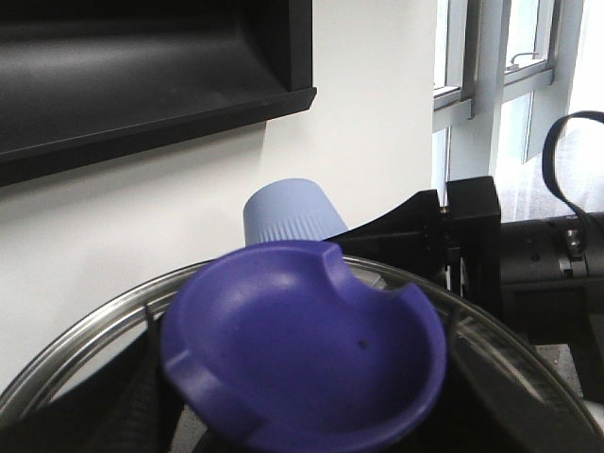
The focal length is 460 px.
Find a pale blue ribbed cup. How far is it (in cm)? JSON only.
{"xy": [293, 208], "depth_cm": 27.5}
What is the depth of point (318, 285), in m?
0.12
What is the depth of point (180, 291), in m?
0.11
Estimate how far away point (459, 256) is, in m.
0.21
